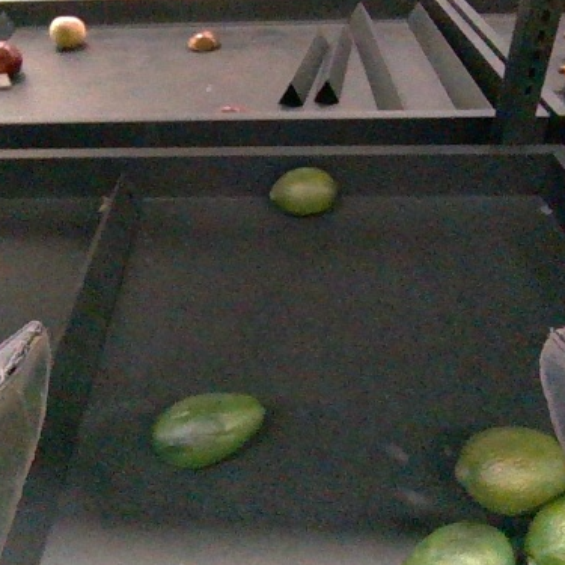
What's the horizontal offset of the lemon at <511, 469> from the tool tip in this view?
right: 19.7 centimeters

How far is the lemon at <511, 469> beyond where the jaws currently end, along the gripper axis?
approx. 22.5 centimeters

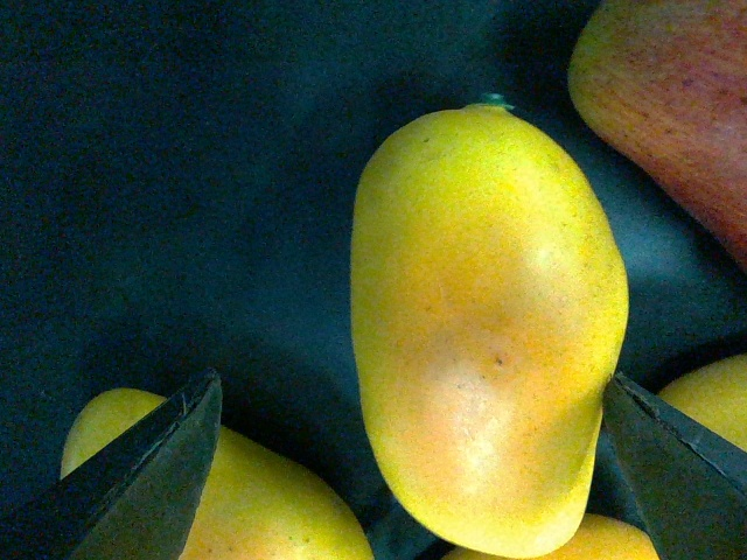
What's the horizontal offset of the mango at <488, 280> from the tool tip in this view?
right: 1.4 centimeters

